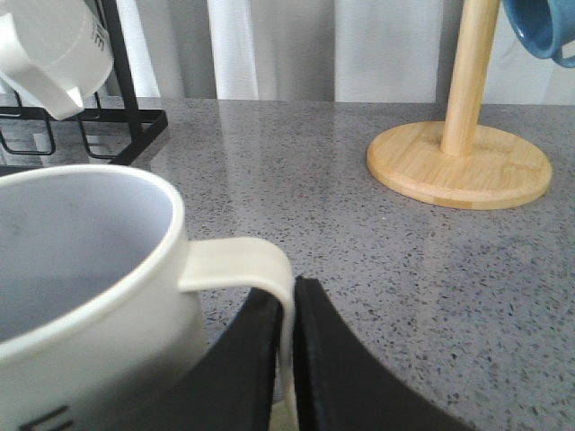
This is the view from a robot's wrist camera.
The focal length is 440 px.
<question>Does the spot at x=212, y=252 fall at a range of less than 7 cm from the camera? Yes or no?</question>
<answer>No</answer>
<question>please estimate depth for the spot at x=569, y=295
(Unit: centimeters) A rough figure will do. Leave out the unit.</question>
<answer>22</answer>
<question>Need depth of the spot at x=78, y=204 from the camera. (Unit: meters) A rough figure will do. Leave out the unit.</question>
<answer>0.14</answer>
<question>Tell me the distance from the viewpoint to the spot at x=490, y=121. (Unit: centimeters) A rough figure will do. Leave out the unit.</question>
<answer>43</answer>
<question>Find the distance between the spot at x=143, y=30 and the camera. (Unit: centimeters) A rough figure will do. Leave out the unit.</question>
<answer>48</answer>
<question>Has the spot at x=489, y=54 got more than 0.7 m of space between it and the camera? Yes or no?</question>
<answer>No</answer>
